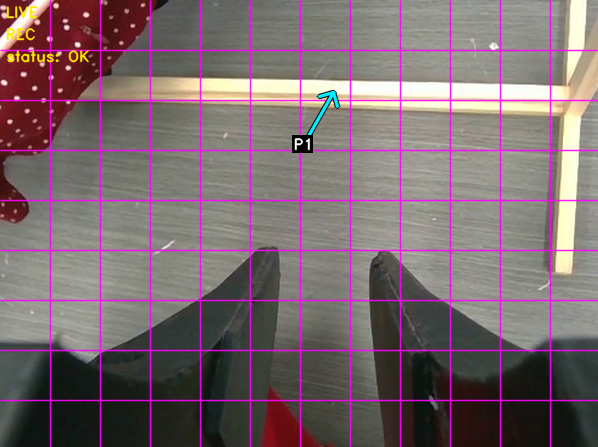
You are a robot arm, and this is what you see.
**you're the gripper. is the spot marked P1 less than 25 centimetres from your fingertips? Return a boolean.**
false

